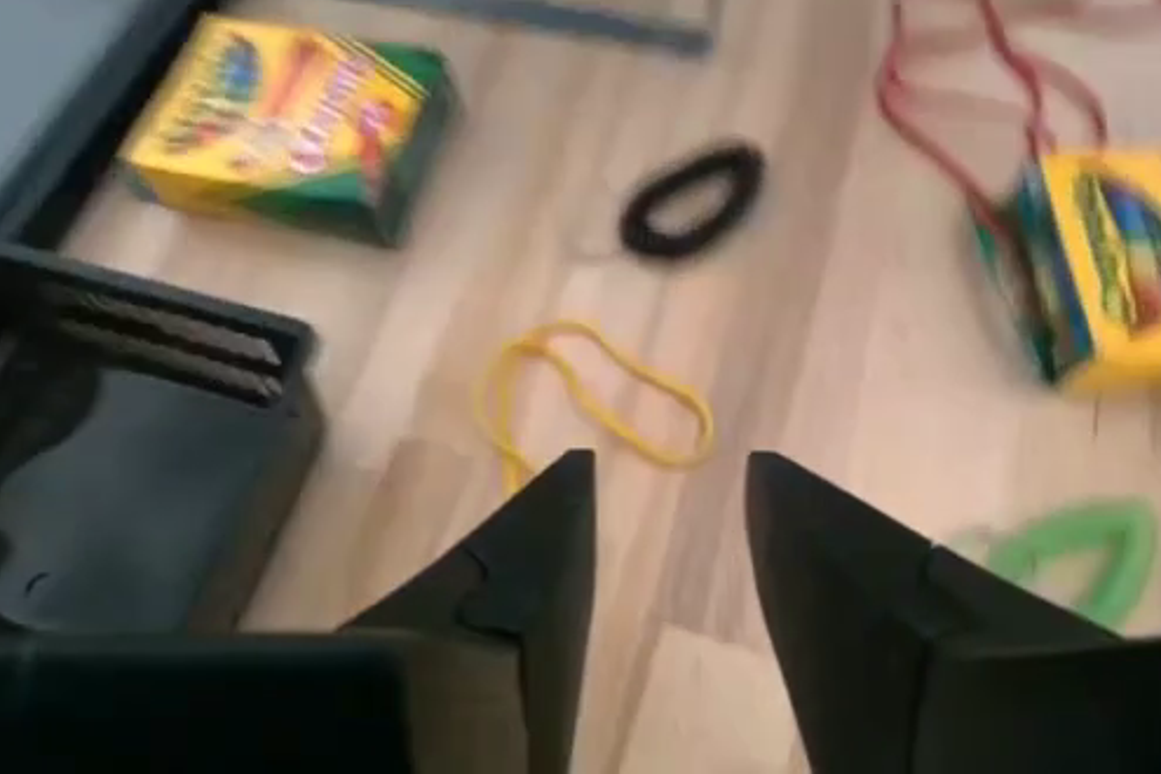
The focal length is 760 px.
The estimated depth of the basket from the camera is 25.5 cm.
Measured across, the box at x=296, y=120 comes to 10.4 cm.
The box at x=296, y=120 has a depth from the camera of 26.8 cm.
